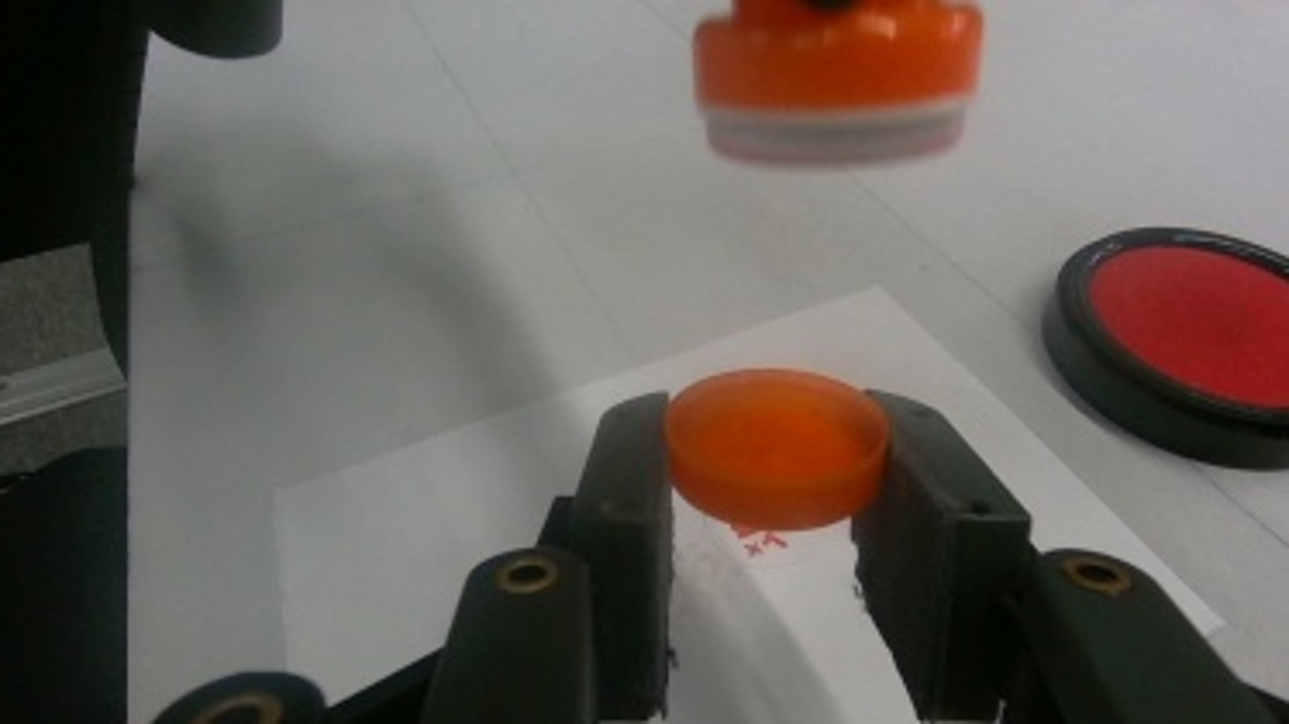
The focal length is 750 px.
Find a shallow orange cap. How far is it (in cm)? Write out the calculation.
Pixel: (773, 432)
Opposite edges: (670, 449), (884, 449)
Size in the image = 884 - 670 = 214 px
Physical size ~ 2.2 cm
Depth = focal length * physical size / size in the image = 750 * 2.2 / 214 = 7.7 cm
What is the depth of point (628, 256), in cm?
20.2
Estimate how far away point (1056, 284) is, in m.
0.197
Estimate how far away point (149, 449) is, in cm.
15.8
